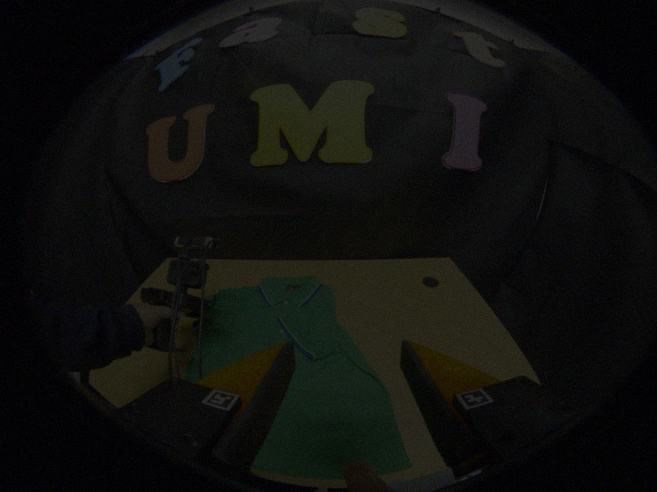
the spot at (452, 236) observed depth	68.8 centimeters
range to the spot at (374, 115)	50.6 centimeters
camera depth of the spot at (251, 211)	64.7 centimeters
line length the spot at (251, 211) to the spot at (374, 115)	48.8 centimeters
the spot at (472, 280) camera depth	77.3 centimeters
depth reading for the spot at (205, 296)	54.9 centimeters
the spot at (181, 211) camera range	63.0 centimeters
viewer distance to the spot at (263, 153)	57.0 centimeters
